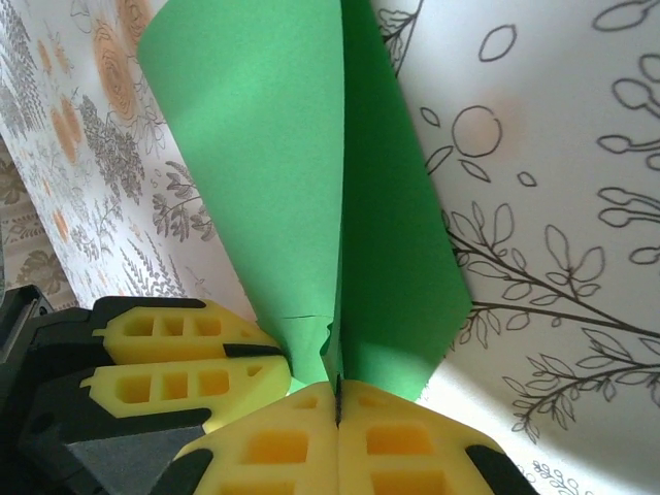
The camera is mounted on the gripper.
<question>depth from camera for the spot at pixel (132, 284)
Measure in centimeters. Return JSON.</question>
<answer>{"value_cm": 29}</answer>
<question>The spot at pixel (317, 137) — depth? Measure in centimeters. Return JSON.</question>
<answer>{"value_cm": 10}</answer>
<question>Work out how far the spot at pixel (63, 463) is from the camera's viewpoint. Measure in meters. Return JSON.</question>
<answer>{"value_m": 0.11}</answer>
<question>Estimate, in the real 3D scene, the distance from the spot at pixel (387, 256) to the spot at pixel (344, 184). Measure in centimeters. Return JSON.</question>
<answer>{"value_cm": 2}</answer>
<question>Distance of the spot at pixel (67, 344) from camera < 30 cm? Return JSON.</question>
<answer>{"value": true}</answer>
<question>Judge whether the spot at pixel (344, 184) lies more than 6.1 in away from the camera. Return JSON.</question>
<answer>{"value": false}</answer>
